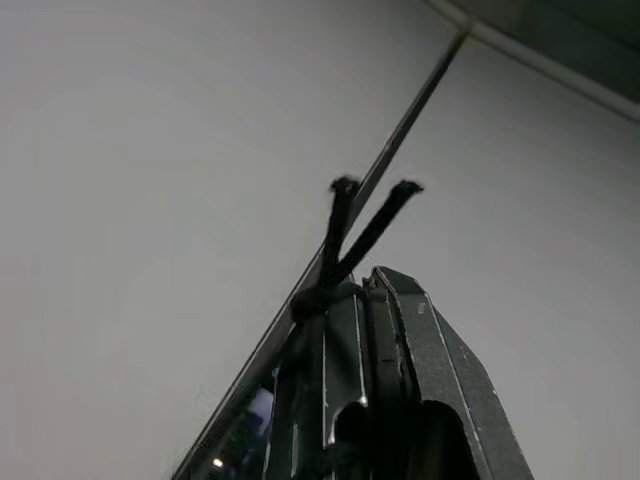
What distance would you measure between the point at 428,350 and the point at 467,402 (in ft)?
0.034

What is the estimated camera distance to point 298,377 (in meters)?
0.067

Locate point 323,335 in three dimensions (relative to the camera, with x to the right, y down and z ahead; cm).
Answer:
(0.2, 1.8, 7.3)

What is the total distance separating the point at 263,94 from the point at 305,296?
80.6 cm

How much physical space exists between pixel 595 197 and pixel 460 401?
1058mm

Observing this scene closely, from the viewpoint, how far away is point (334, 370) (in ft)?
0.219

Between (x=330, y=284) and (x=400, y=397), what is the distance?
0.031 metres

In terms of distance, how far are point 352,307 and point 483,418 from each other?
0.100ft

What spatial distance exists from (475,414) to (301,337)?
0.105 ft

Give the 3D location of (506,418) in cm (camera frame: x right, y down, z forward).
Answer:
(3.0, 2.8, 6.1)

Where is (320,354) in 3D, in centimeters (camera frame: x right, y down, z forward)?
(0.1, 2.0, 7.0)

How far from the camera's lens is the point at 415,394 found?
0.063 metres

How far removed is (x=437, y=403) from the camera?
0.061 meters

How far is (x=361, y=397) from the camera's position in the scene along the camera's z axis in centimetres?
6.3

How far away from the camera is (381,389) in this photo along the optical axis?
0.066 m

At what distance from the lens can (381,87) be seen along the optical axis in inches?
34.92

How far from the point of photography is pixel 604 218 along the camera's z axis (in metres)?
0.878

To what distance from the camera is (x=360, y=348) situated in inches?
2.80
